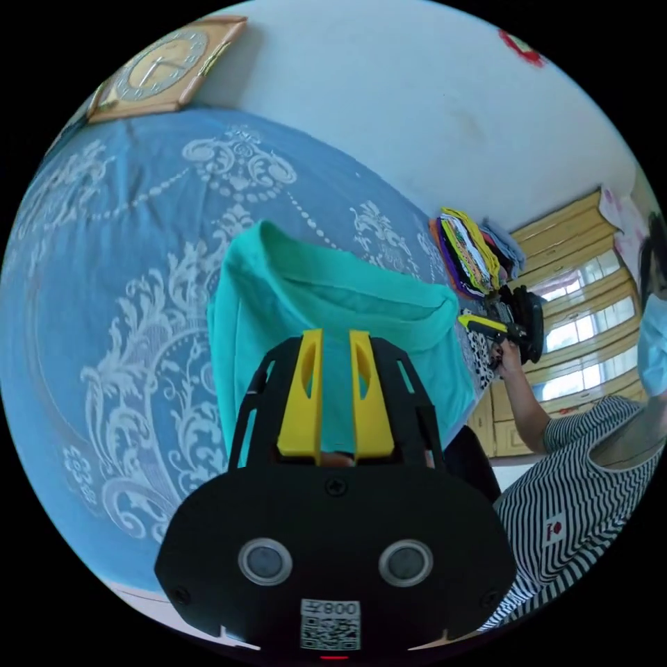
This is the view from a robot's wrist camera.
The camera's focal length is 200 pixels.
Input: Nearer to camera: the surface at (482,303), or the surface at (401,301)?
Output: The surface at (401,301)
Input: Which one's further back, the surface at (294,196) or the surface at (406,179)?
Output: The surface at (406,179)
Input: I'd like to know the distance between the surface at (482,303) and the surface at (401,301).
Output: 1445 mm
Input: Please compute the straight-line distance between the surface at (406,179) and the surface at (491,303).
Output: 1245 mm
